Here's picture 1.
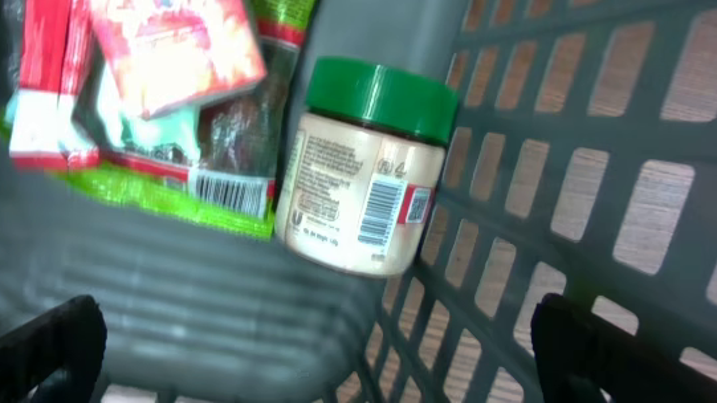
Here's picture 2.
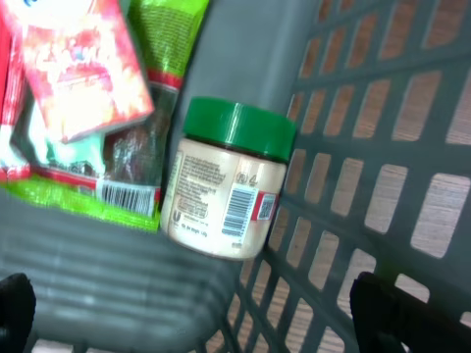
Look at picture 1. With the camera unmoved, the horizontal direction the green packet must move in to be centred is right.
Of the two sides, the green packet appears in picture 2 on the left.
